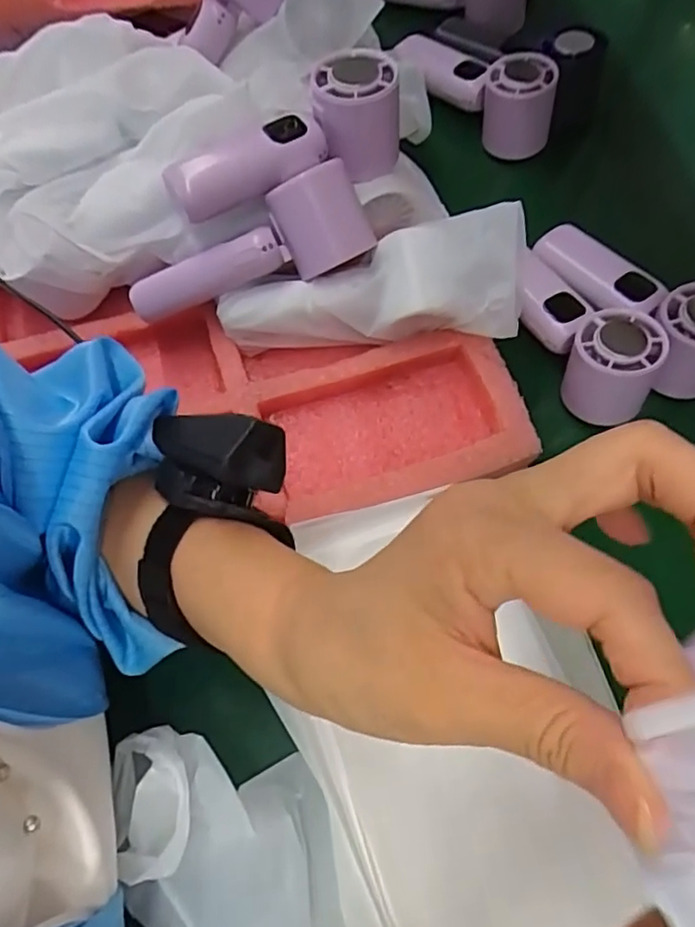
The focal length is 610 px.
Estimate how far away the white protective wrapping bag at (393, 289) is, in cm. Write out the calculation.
Endpoints: (218, 300), (519, 287)
True size ≈ 18.7 cm
Size in pixels = sqrt((519 - 218)^2 + (300 - 287)^2) = 301 px
Distance = focal length * true size / size in pixels = 610 * 18.7 / 301 = 37.9 cm
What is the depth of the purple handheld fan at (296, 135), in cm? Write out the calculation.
Endpoints: (164, 172), (398, 113)
True size ≈ 14.8 cm
Size in pixels = sqrt((398 - 164)^2 + (172 - 113)^2) = 241 px
Distance = focal length * true size / size in pixels = 610 * 14.8 / 241 = 37.5 cm
